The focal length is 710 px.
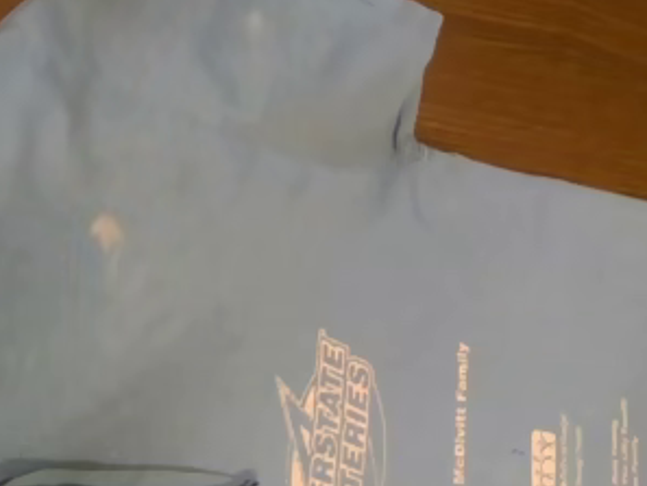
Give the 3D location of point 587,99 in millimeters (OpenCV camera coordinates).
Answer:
(174, -95, 463)

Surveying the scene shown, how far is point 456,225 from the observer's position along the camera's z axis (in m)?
0.41

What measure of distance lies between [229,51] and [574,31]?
240 millimetres

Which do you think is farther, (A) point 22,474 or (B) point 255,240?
(B) point 255,240

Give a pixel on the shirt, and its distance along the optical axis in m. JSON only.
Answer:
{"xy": [288, 264], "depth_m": 0.364}

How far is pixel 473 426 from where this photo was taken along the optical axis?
0.40m

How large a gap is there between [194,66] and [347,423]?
19.8cm

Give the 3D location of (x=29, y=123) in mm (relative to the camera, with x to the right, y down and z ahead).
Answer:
(-133, -54, 323)

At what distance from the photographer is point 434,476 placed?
15.02 inches

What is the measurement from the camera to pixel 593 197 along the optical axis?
45.4 centimetres

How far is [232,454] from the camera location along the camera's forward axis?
0.34 metres

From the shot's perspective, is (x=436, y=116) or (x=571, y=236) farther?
(x=571, y=236)

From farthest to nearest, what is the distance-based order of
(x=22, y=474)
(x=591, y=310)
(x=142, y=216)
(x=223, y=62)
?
1. (x=591, y=310)
2. (x=223, y=62)
3. (x=142, y=216)
4. (x=22, y=474)

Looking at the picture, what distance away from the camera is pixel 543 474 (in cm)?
41.0

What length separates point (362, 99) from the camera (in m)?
0.39

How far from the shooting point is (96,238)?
0.33 meters

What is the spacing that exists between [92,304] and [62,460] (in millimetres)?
69

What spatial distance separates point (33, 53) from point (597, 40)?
355 mm
